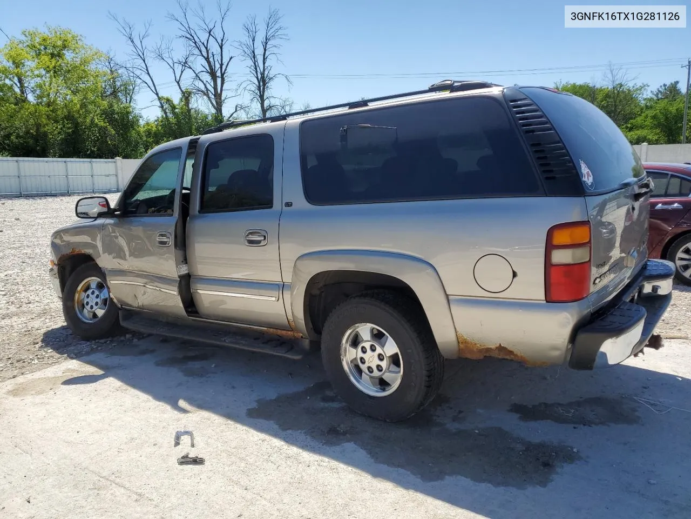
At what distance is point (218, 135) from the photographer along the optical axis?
4520mm

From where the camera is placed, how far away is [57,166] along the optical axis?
30125 millimetres

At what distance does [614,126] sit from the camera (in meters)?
3.98

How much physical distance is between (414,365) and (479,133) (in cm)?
147

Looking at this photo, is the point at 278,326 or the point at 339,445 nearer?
the point at 339,445

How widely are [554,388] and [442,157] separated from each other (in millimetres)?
2091

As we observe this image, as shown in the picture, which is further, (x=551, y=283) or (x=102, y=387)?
(x=102, y=387)

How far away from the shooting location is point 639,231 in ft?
12.2

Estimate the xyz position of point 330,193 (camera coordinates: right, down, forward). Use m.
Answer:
(-0.10, -0.45, 3.71)

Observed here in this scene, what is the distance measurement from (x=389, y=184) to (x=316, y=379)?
1899 millimetres

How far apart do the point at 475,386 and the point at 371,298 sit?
4.31ft

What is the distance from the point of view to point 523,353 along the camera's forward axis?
3.03 m

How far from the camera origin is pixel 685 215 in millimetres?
6977

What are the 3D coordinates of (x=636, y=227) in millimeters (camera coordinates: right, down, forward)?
(1936, -214, 3580)

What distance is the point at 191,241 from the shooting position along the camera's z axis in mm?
4527

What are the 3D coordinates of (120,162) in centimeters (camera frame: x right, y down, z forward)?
(-1408, -606, 3359)

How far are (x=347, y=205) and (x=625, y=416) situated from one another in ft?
7.72

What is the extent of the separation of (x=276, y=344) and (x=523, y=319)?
6.80 feet

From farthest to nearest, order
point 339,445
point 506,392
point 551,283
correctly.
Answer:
point 506,392 → point 339,445 → point 551,283

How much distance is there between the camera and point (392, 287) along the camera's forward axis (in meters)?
3.61

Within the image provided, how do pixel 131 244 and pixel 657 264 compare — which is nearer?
pixel 657 264

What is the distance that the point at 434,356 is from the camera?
3.42 metres

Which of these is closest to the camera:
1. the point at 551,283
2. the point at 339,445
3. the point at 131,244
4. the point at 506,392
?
the point at 551,283
